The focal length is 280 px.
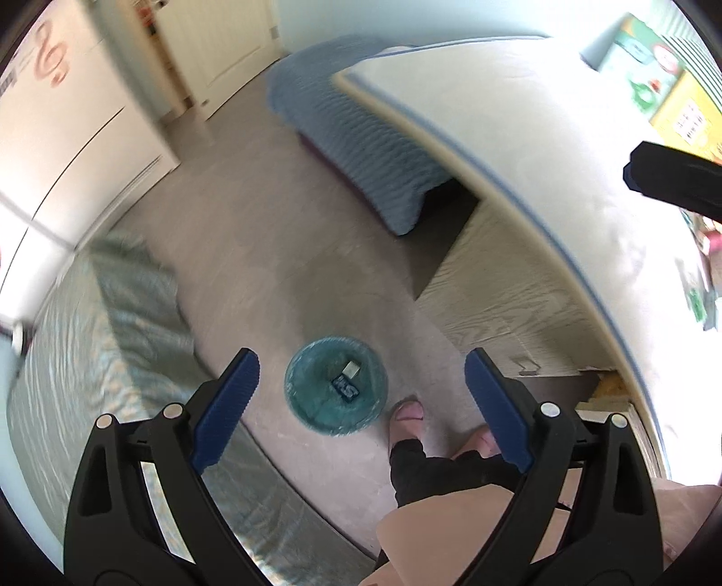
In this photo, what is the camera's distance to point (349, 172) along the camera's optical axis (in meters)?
0.821

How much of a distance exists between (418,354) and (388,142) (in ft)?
2.078

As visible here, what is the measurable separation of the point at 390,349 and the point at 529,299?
0.560 metres

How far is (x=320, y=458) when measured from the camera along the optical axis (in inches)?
29.79

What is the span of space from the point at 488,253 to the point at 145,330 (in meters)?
0.851

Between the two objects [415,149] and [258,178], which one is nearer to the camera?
[415,149]

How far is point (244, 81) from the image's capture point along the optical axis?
1328mm

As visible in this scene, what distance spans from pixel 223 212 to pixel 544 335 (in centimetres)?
117.0

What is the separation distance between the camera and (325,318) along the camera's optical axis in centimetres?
90.5

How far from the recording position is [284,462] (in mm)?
746

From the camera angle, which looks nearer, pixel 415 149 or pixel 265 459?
pixel 415 149

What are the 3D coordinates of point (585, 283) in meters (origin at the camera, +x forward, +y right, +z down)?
(0.176, 0.184, 0.001)

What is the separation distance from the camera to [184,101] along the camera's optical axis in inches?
48.98

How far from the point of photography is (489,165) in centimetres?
20.9

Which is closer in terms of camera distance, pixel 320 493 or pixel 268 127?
pixel 320 493

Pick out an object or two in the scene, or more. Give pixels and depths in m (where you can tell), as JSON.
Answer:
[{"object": "green quilt", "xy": [113, 316]}, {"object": "boxes", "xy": [654, 90]}, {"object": "teal bin", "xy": [336, 388], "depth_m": 0.777}, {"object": "wardrobe", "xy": [68, 135]}]

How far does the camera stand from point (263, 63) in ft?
4.454

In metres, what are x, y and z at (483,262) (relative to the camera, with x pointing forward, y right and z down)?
(0.426, 0.196, -0.034)
